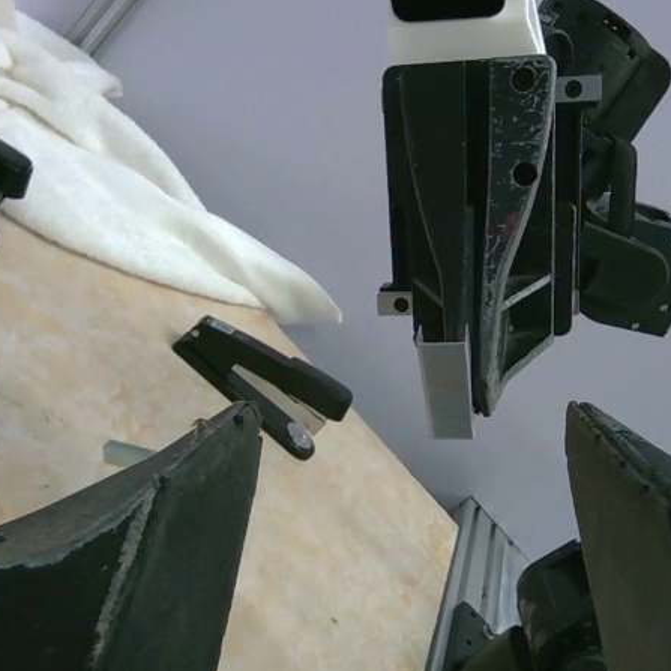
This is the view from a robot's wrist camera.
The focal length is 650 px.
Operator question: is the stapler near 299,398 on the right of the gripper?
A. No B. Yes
A. No
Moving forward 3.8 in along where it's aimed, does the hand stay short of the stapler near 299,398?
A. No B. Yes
B. Yes
